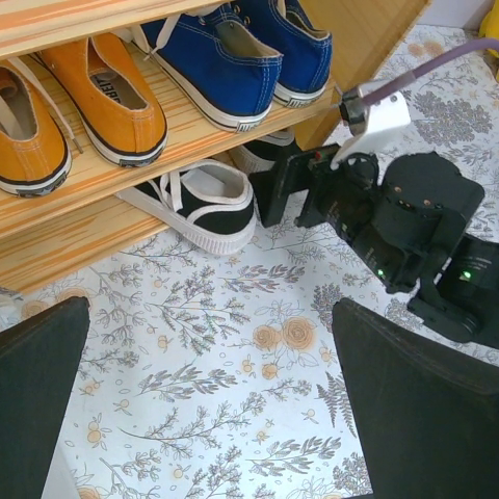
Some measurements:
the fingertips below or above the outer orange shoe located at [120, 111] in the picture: Below.
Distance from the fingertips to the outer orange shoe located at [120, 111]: 19.3 cm.
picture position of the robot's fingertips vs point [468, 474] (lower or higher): Higher.
